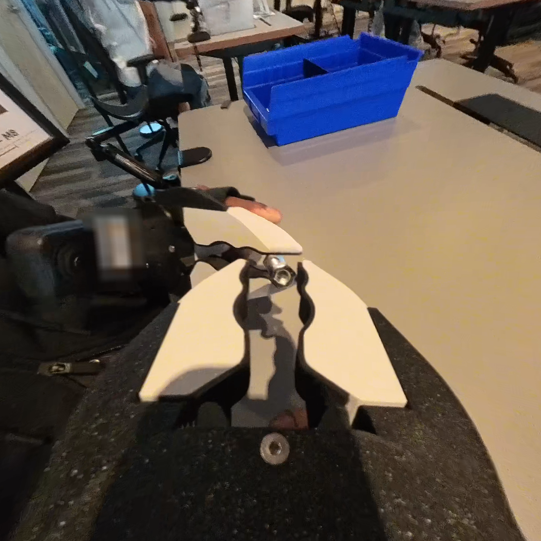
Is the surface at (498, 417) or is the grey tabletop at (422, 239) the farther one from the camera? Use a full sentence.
For the surface at (498, 417) versus the grey tabletop at (422, 239), the deeper object is the grey tabletop at (422, 239).
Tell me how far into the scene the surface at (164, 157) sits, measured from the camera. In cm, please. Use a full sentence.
Measured from the camera, the surface at (164, 157) is 205.5 centimeters away.
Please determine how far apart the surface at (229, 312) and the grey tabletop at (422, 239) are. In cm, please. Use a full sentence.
The distance separating the surface at (229, 312) and the grey tabletop at (422, 239) is roughly 30.9 centimeters.
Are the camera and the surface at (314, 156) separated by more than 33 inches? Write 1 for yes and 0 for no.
0
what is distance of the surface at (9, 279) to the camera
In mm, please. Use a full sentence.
The depth of the surface at (9, 279) is 209 millimeters.
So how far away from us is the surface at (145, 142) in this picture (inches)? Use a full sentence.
From the viewpoint of this photo, the surface at (145, 142) is 88.9 inches away.
